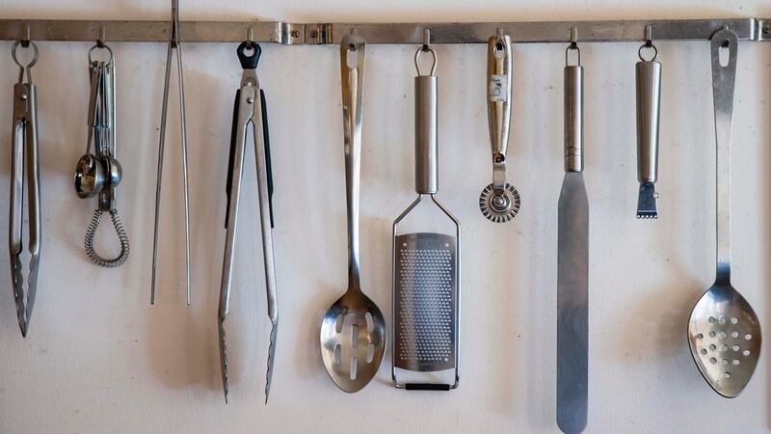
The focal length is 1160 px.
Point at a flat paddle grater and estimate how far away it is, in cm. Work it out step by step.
Pixel: (426, 266)
Opposite edges: (426, 40), (426, 388)
Size in the image = 388 − 40 = 348 px
Physical size ≈ 32.2 cm
Distance = focal length × physical size / size in the image = 1160 × 32.2 / 348 = 107.3 cm
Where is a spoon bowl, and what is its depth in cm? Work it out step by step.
Pixel: (725, 339)
Opposite edges: (718, 282), (731, 396)
Size in the image = √((731 − 718)² + (396 − 282)²) = 115 px
Physical size ≈ 10.6 cm
Distance = focal length × physical size / size in the image = 1160 × 10.6 / 115 = 106.9 cm
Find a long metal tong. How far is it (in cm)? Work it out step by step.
Pixel: (234, 191)
Opposite edges: (249, 40), (266, 402)
Size in the image = √((266 − 249)² + (402 − 40)²) = 362 px
Physical size ≈ 33.2 cm
Distance = focal length × physical size / size in the image = 1160 × 33.2 / 362 = 106.4 cm
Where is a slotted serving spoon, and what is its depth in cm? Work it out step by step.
Pixel: (723, 303)
Opposite edges: (723, 31), (726, 395)
Size in the image = √((726 − 723)² + (395 − 31)²) = 364 px
Physical size ≈ 33.5 cm
Distance = focal length × physical size / size in the image = 1160 × 33.5 / 364 = 106.8 cm
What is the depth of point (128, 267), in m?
1.107
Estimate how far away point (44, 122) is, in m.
1.106
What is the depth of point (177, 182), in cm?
110.2
